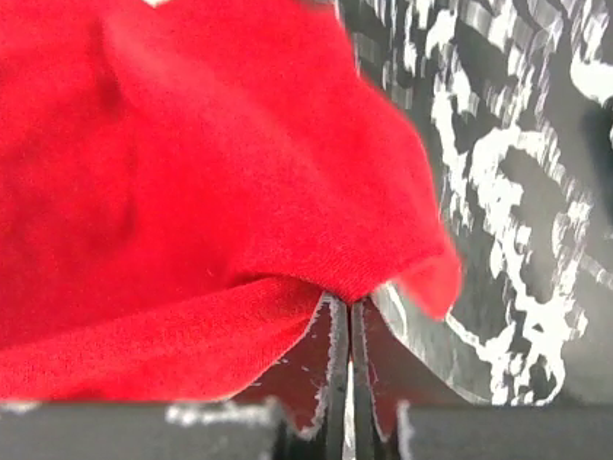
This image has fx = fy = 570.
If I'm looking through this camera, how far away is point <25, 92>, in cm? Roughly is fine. Looks like 32 cm.
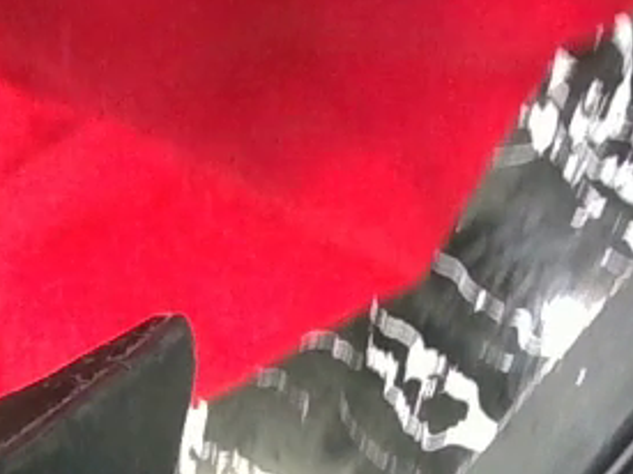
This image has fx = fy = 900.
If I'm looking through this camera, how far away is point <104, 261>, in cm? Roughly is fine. Looks like 31 cm.
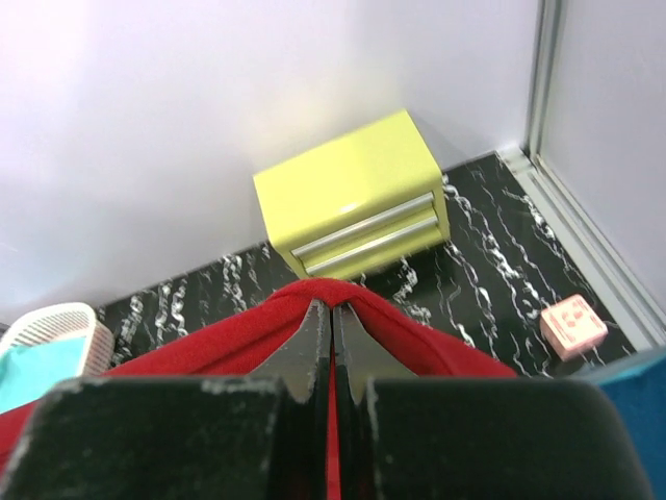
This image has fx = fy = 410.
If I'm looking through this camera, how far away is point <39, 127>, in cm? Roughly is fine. Looks like 56 cm.
